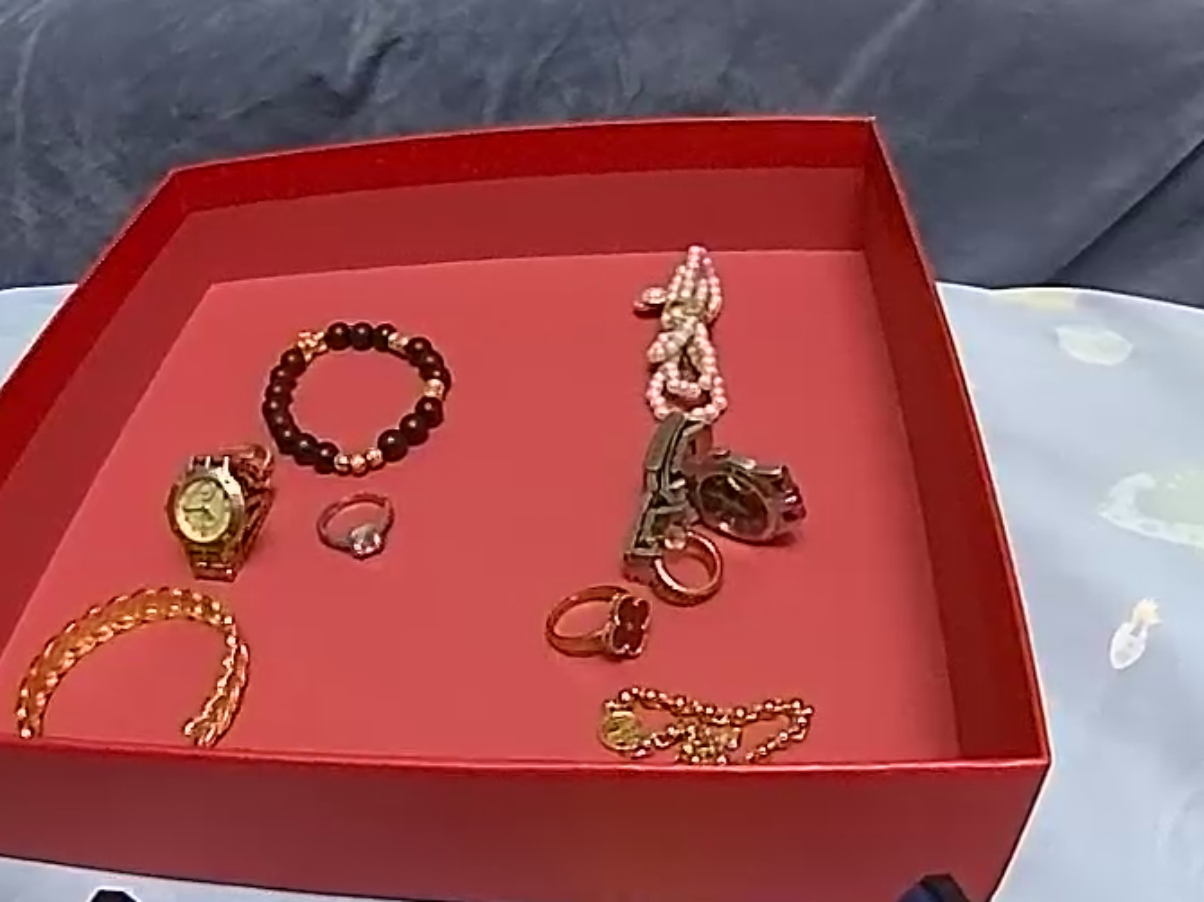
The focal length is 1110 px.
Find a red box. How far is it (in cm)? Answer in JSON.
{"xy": [450, 800], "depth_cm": 17.8}
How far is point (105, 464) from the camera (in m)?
0.32
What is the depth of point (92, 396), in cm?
31.4
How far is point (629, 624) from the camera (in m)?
0.24
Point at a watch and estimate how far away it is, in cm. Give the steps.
Pixel: (221, 500)
Endpoints: (221, 453), (221, 579)
Span in pixels = 579 − 453 = 126 px
True span ≈ 3.2 cm
Distance = focal length × true span ÷ span in pixels = 1110 × 3.2 ÷ 126 = 28.2 cm
